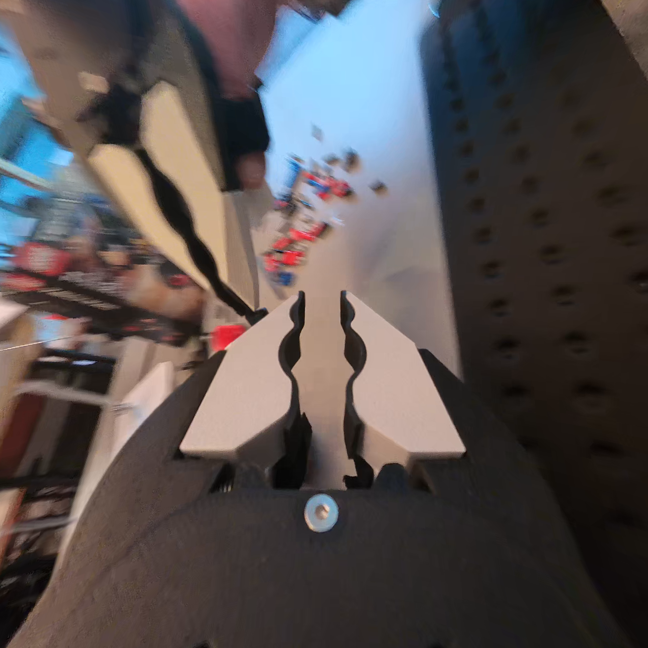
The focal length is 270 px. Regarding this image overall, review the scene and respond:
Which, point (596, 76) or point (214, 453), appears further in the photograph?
point (596, 76)

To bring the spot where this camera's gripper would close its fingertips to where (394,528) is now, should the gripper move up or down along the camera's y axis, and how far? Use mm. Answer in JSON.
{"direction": "down", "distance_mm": 51}

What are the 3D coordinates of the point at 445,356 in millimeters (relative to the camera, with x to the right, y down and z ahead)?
(74, 20, 166)

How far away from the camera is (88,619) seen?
38mm

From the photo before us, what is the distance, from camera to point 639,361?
10.1 cm

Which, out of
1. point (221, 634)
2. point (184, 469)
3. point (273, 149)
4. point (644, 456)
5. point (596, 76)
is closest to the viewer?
point (221, 634)

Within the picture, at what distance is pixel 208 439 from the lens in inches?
2.59

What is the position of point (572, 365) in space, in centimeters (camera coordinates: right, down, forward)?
(10.3, 1.7, 11.2)

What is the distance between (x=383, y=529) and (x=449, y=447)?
2.6cm

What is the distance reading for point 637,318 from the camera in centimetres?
10.5

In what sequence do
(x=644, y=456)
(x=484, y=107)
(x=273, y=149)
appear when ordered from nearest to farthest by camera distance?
(x=644, y=456)
(x=484, y=107)
(x=273, y=149)

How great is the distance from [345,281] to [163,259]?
10.76 inches

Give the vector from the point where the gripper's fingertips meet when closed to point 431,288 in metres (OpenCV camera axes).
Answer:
(0.073, -0.008, 0.033)

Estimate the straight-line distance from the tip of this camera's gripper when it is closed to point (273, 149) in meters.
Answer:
0.37

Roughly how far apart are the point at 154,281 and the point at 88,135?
0.24m

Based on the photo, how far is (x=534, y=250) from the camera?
0.13 metres

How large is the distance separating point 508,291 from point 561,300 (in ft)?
0.07

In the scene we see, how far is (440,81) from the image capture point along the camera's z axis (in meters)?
0.21

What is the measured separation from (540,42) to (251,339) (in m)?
0.24

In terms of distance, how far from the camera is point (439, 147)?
0.632ft

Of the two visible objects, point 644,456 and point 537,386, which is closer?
point 644,456

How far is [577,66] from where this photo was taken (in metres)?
0.15

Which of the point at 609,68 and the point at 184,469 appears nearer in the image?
the point at 184,469

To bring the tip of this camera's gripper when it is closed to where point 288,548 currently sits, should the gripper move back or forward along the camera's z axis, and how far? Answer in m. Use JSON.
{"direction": "back", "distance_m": 0.107}

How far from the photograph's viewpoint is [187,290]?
37.9 centimetres

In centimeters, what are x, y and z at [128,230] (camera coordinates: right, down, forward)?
(-24.7, -11.8, 34.3)

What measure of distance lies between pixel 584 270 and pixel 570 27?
0.498ft
